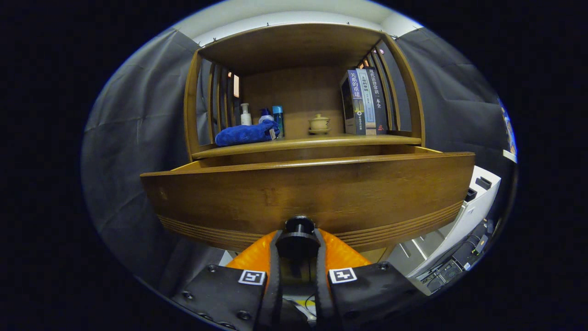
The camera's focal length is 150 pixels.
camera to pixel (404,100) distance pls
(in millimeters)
About 755 millimeters
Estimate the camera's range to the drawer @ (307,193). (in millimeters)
About 138 millimeters
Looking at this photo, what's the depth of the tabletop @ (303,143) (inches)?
About 11.3 inches
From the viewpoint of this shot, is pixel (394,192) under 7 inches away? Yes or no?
Yes
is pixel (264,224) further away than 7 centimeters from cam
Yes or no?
Yes
